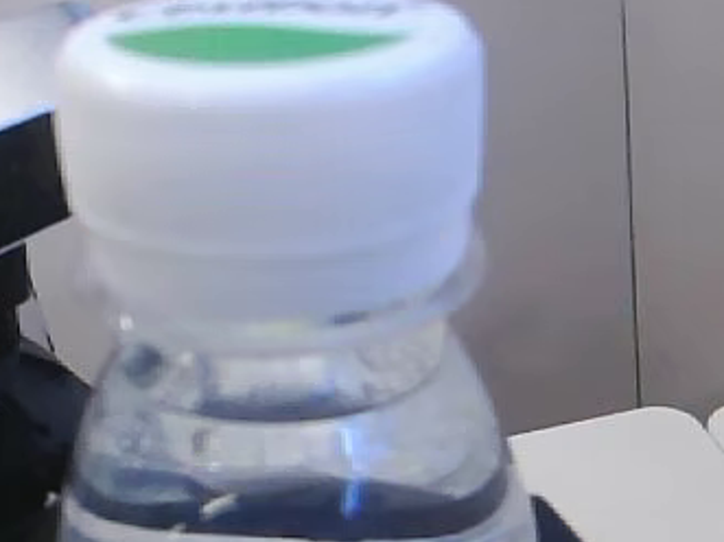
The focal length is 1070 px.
deeper of the spot at column 633, row 455 and the spot at column 534, row 105: The spot at column 534, row 105.
distance from camera to the spot at column 648, row 101: 1065 millimetres.
range to the spot at column 515, row 536: 96 millimetres.
the spot at column 510, row 293 vs the spot at column 232, row 339 farther: The spot at column 510, row 293.
the spot at column 510, row 293 ↔ the spot at column 633, row 455 distance: 478 millimetres.
